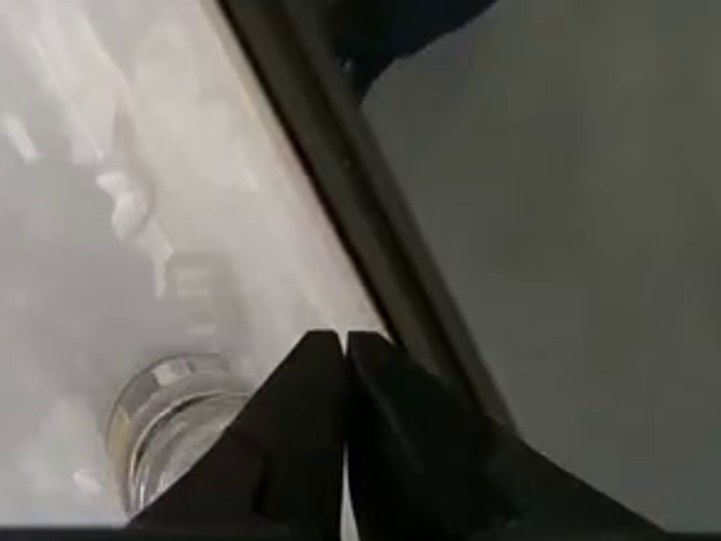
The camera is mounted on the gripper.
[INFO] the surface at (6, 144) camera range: 19 cm
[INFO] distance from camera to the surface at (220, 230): 21 cm
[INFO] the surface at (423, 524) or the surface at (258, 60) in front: the surface at (423, 524)
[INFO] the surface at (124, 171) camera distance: 20 cm
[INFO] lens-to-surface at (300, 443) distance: 7 cm
